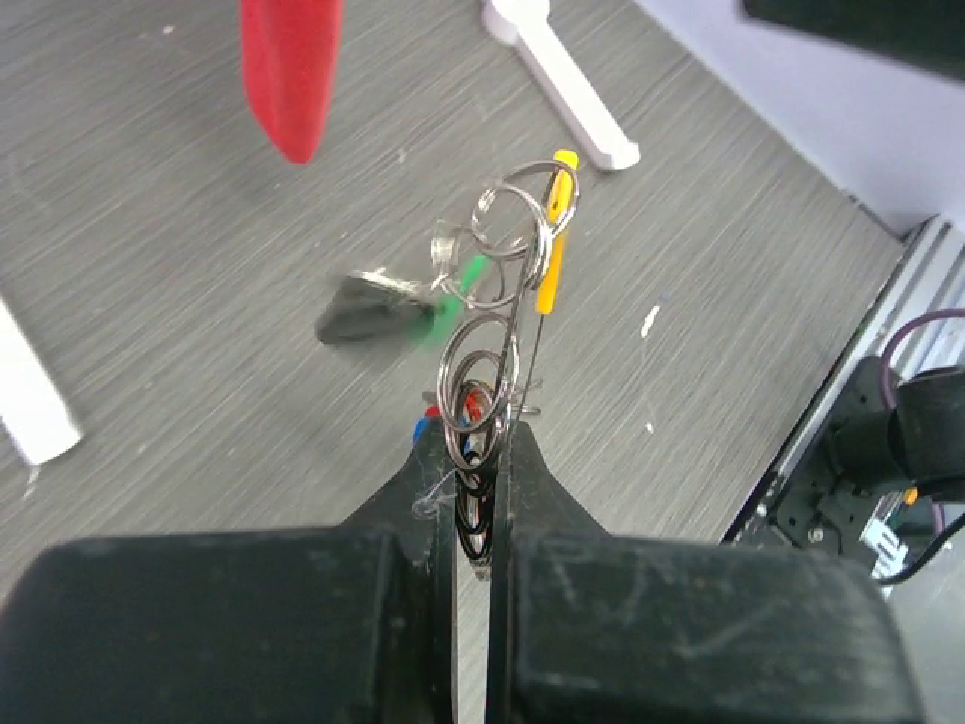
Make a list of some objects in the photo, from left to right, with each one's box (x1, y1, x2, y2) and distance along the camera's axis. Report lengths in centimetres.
- white plastic handle: [0, 299, 83, 466], 34.3 cm
- red plastic utensil: [240, 0, 342, 163], 24.6 cm
- white plastic handle: [482, 0, 641, 172], 52.8 cm

